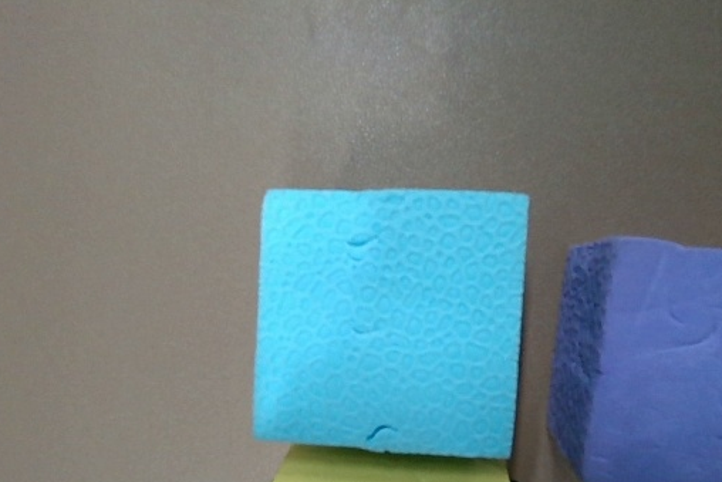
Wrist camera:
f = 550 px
To grasp the light blue block near x=391, y=292, the gripper must open about 5.8 centimeters.
